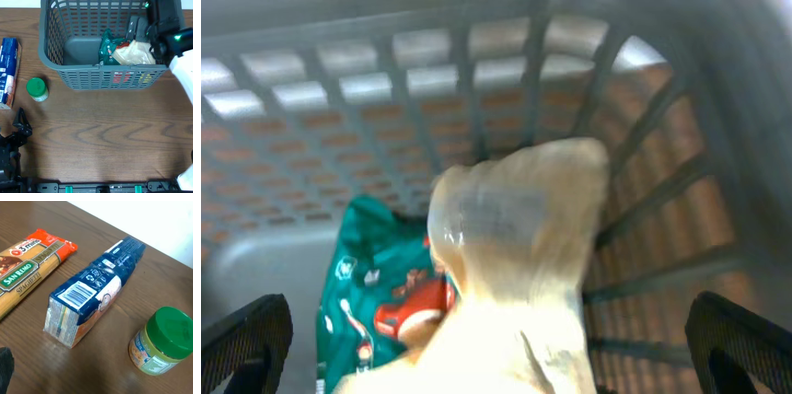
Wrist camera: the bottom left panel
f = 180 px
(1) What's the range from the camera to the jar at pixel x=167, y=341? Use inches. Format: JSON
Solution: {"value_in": 8.3}
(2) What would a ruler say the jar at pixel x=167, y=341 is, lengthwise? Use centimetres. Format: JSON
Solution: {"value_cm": 10.0}
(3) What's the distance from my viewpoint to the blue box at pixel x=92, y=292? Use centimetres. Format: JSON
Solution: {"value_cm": 23.5}
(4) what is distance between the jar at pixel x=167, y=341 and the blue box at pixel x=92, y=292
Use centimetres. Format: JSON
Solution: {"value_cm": 11.0}
